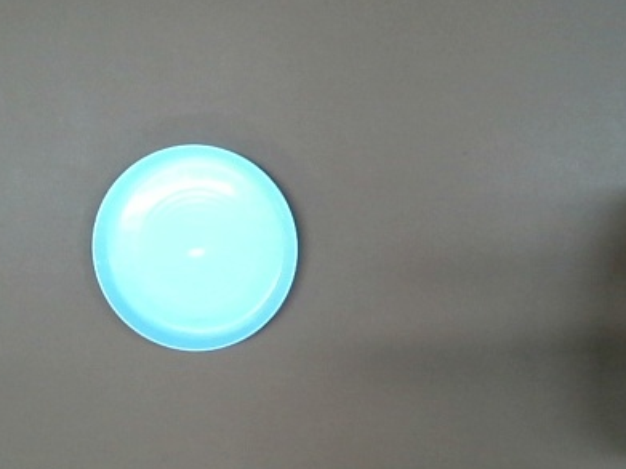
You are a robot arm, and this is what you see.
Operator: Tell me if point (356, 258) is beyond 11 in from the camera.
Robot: yep
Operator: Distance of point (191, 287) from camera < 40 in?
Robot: yep
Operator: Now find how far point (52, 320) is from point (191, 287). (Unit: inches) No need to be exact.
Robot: Between point (191, 287) and point (52, 320), the distance is 5 in.
